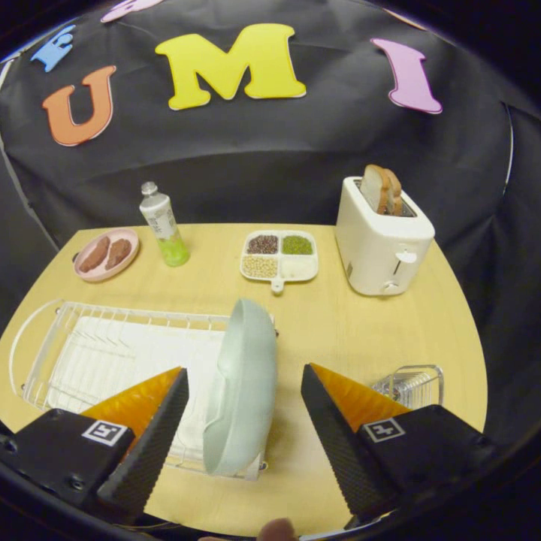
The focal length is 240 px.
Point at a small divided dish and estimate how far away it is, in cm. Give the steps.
Location: (280, 252)
Opposite edges: (240, 261), (318, 261)
Size in pixels = 318 - 240 = 78 px
Real size ≈ 16.3 cm
Depth = focal length * real size / size in pixels = 240 * 16.3 / 78 = 50.2 cm
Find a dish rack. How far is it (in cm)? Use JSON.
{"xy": [110, 346], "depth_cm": 37.2}
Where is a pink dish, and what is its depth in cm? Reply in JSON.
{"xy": [97, 275], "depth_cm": 49.3}
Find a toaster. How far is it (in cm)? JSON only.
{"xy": [384, 243], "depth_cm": 31.8}
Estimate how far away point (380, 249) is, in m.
0.329
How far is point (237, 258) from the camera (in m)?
0.527
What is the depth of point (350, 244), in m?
0.416
